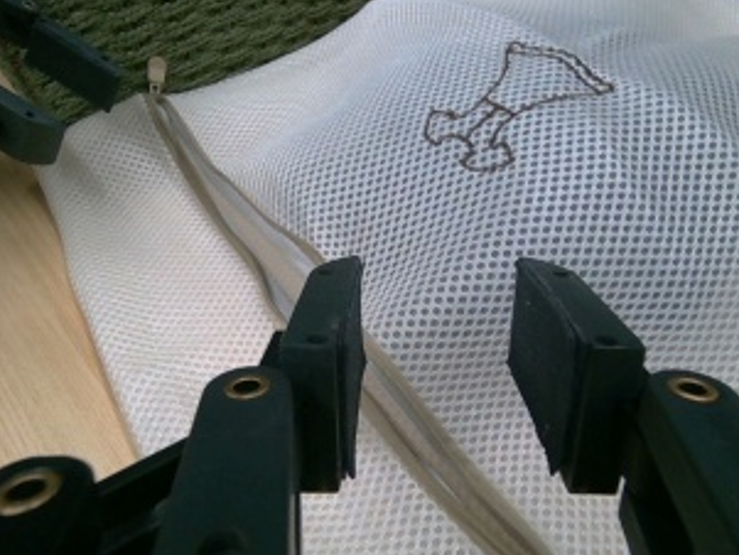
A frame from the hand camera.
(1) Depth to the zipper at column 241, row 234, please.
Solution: That's 10.5 inches.
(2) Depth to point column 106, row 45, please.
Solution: That's 11.9 inches.
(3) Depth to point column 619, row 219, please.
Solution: That's 7.5 inches.
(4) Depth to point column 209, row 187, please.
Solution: That's 11.3 inches.
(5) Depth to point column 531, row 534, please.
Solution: That's 6.6 inches.
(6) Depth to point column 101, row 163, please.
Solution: That's 11.7 inches.
